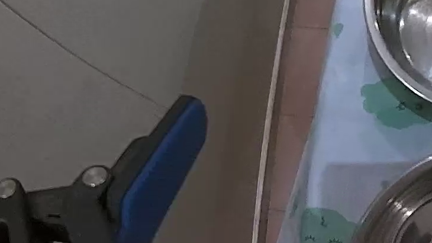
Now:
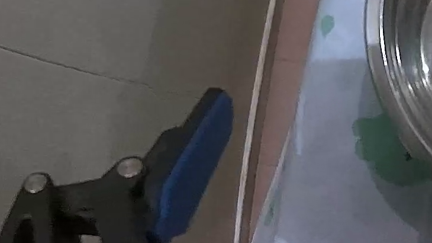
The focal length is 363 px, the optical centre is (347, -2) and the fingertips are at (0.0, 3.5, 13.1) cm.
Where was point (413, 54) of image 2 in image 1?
[397, 40]
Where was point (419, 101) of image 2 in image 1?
[403, 67]
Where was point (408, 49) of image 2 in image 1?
[392, 35]
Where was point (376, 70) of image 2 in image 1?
[375, 49]
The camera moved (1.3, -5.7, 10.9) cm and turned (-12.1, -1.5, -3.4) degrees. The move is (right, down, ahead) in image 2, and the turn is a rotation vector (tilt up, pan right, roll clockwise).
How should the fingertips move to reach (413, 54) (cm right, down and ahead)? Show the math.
Same point in image 1: (397, 40)
Lens distortion: small
Without the rotation = (397, 40) rotated by (12.1, 1.5, 3.4) degrees = (406, -34)
Parallax in y = -34 - 54 = -88 px
Pixels from centre = -34 - (-2) = -32 px
Depth = (focal length × move down - pixels from centre × move ahead) / parallax = (363 × (-5.7) - (-32) × 10.9) / (-88) = (-2069.1 - (-348.8)) / (-88) = -1720.3 / (-88) = 19.5 cm
Right of the camera ≈ 3.7 cm
Down from the camera ≈ 3.1 cm
From the fingertips = (right, down, depth) - fingertips = (3.7, 3.1, 19.5) - (0.0, 3.5, 13.1) = (3.7, -0.4, 6.4) cm
Would closing now pinch that exact spot? no
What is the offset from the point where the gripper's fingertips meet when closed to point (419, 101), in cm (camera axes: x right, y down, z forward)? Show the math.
Same point in image 1: (403, 67)
Lens distortion: small
Without the rotation = (403, 67) rotated by (12.1, 1.5, 3.4) degrees = (410, -7)
Parallax in y = -7 - 101 = -108 px
Pixels from centre = -7 - (-2) = -5 px
Depth = (focal length × move down - pixels from centre × move ahead) / parallax = (363 × (-5.7) - (-5) × 10.9) / (-108) = (-2069.1 - (-54.5)) / (-108) = -2014.6 / (-108) = 18.7 cm
Right of the camera ≈ 3.9 cm
Down from the camera ≈ 5.6 cm
From the fingertips = (right, down, depth) - fingertips = (3.9, 5.6, 18.7) - (0.0, 3.5, 13.1) = (3.9, 2.1, 5.6) cm
Would closing now pinch that exact spot? no
